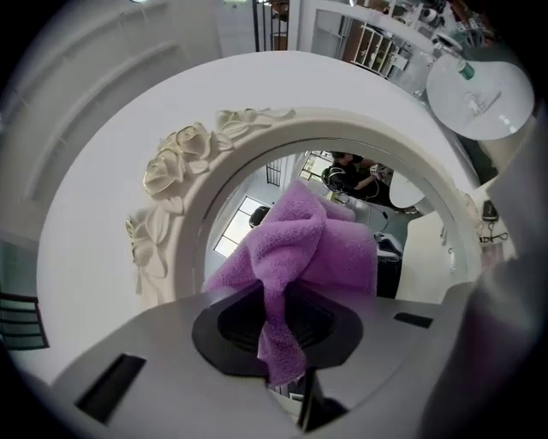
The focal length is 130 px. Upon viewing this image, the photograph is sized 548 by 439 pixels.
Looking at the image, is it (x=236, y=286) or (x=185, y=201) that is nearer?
(x=236, y=286)

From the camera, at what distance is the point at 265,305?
0.088m

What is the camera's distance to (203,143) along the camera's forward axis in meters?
0.119

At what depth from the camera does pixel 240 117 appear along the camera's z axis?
136mm

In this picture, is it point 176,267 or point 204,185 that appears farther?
point 204,185

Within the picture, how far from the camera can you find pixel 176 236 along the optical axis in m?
0.101

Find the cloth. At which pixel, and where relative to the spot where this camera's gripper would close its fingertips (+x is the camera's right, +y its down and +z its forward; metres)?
[307,249], offset (0.018, -0.028, -0.015)

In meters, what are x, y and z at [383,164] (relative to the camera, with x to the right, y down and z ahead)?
(0.228, -0.110, 0.211)

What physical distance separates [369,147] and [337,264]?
0.743 feet

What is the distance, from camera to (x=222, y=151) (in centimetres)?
13.0

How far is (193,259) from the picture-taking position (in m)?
0.115

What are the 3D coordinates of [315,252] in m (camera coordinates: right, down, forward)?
(0.033, 0.028, 0.099)

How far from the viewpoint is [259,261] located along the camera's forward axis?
93 mm

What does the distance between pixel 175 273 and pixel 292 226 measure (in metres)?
0.108

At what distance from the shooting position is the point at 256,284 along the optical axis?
0.088 meters

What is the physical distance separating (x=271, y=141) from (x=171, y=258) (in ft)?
0.575

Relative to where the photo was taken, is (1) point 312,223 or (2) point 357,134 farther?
(2) point 357,134

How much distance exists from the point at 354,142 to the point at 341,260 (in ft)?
0.688
